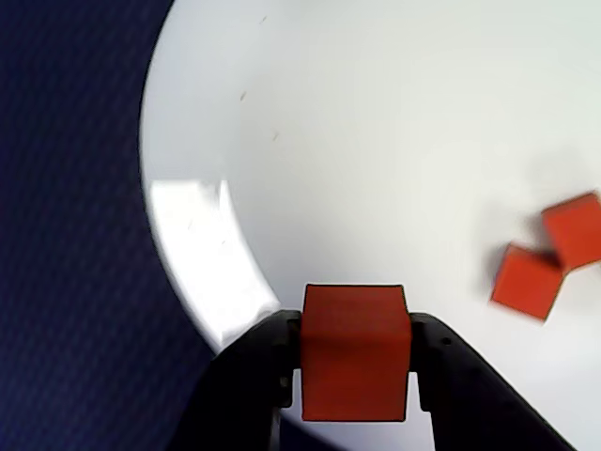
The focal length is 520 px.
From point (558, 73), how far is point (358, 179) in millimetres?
96

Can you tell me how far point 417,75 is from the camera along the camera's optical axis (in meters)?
0.201

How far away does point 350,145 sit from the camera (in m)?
0.215

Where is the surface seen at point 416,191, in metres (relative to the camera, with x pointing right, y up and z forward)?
(0.032, 0.013, 0.209)

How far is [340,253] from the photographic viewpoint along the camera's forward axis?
22.3 cm

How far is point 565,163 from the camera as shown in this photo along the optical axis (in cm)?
18.6

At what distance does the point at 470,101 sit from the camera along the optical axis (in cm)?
19.6

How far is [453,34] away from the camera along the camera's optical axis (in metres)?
0.193

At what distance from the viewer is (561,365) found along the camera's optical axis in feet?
0.641

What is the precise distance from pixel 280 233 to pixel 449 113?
91 millimetres

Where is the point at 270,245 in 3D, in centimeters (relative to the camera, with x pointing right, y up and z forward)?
(-3.0, -1.0, 23.2)

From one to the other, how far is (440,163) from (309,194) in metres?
0.058

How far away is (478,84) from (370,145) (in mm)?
52

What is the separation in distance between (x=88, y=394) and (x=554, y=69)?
271 millimetres

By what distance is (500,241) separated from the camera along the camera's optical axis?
199 millimetres

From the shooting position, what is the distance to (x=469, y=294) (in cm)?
20.6

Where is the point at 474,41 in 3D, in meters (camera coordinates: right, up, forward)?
(0.055, 0.073, 0.191)

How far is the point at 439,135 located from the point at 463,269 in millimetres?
55
